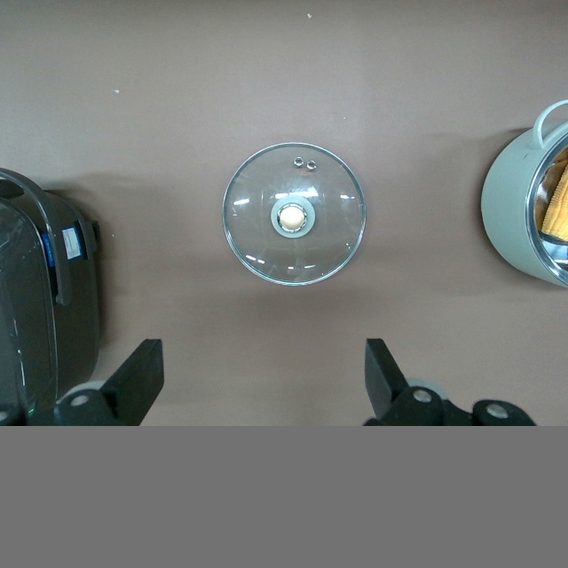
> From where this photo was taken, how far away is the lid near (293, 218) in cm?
roughly 51.9 cm
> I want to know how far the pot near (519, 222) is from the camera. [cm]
roughly 45.4 cm
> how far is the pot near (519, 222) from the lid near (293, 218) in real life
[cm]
roughly 30.7 cm
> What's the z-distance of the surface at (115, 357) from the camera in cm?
roughly 61.6 cm
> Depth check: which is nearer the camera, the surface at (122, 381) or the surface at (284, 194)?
the surface at (122, 381)
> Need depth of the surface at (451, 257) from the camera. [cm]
roughly 57.1 cm
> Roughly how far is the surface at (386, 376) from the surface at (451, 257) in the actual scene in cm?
roughly 51.2 cm
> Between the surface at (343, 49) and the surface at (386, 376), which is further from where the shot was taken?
the surface at (343, 49)
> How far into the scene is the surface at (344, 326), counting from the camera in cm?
roughly 59.1 cm
